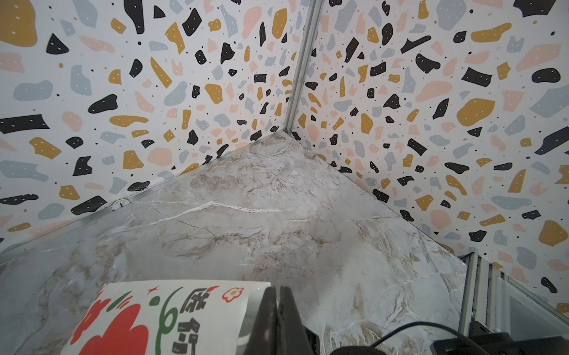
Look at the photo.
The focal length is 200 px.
depth reading for pixel (81, 71) (cm):
31.9
measured distance pixel (476, 71) to pixel (424, 19) (cm):
16.5
pixel (424, 19) depth estimate (cm):
47.1
